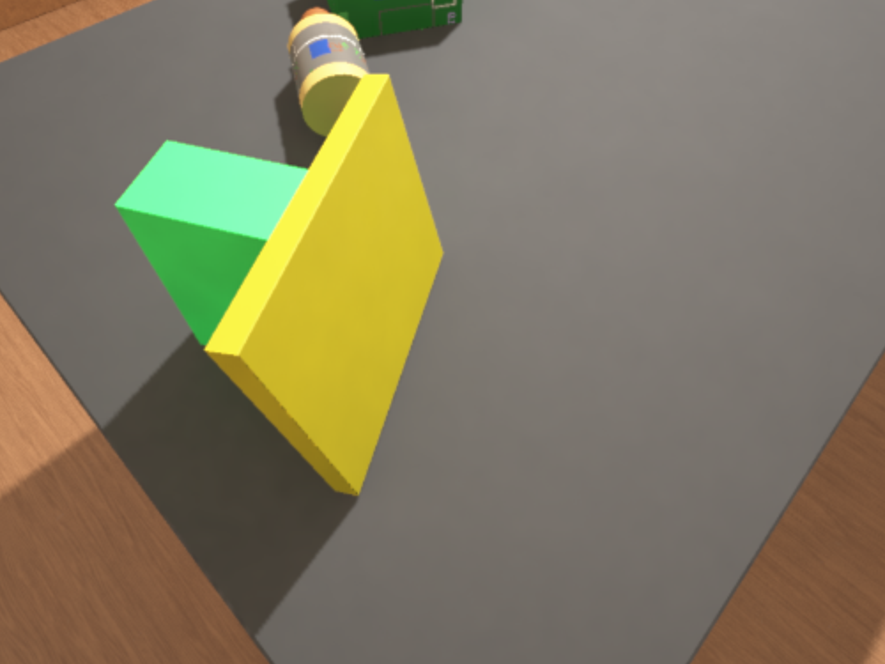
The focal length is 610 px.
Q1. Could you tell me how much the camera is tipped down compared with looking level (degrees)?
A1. 59 deg

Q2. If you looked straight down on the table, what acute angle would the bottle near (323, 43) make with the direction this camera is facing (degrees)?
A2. 17 deg

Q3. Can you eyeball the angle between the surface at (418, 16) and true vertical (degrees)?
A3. 0 deg

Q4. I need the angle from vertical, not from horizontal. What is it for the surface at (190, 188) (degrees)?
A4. 90 deg

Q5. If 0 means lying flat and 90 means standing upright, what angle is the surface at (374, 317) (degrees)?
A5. 77 deg

